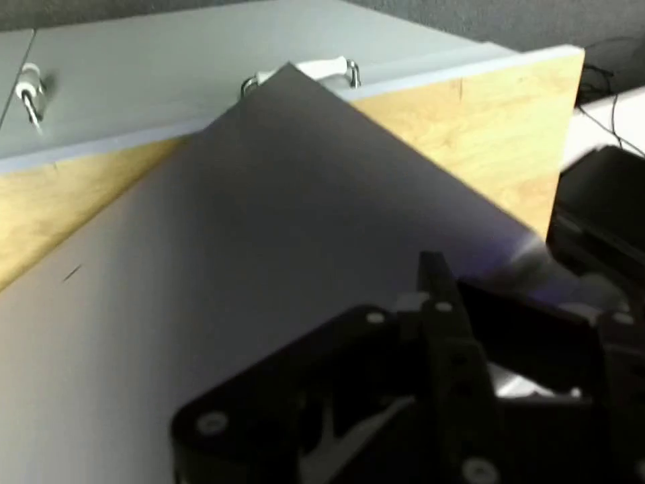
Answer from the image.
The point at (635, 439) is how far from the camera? 7.2 cm
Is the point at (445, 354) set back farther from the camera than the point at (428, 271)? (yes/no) no
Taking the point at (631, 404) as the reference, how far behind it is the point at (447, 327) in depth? 3.2 cm
